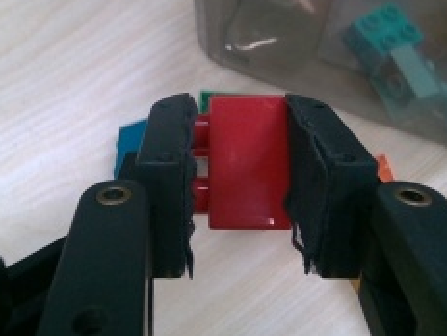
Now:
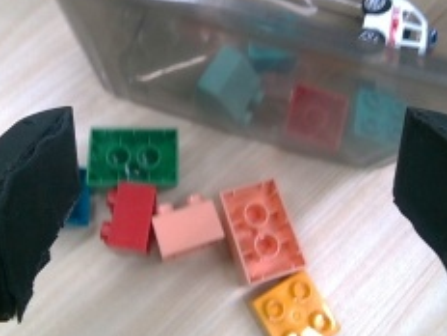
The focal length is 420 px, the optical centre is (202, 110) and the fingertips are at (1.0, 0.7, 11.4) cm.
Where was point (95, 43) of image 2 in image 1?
[205, 6]
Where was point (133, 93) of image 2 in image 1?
[235, 63]
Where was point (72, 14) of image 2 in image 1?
out of view
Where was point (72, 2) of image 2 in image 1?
out of view
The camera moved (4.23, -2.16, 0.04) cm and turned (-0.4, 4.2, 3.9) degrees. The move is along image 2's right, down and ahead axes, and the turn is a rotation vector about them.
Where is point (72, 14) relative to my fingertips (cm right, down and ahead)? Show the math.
In image 1: out of view, so can't triangulate
Depth ~ 17.9 cm
Right of the camera = (x - centre x) * depth / focal length = (72 - 202) * 17.9 / 420 = -5.5 cm
Down from the camera = (y - centre y) * depth / focal length = (14 - 110) * 17.9 / 420 = -4.1 cm
Offset = (right, down, depth) - fingertips = (-5.5, -4.1, 17.9) - (1.0, 0.7, 11.4) = (-6.5, -4.8, 6.5) cm
If I closed now, would that point be between the fingertips? no
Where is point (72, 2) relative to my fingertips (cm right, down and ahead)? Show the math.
In image 1: out of view, so can't triangulate
Depth ~ 16.9 cm
Right of the camera = (x - centre x) * depth / focal length = (72 - 202) * 16.9 / 420 = -5.2 cm
Down from the camera = (y - centre y) * depth / focal length = (2 - 110) * 16.9 / 420 = -4.3 cm
Offset = (right, down, depth) - fingertips = (-5.2, -4.3, 16.9) - (1.0, 0.7, 11.4) = (-6.2, -5.0, 5.5) cm
If I closed now, would that point be between the fingertips? no
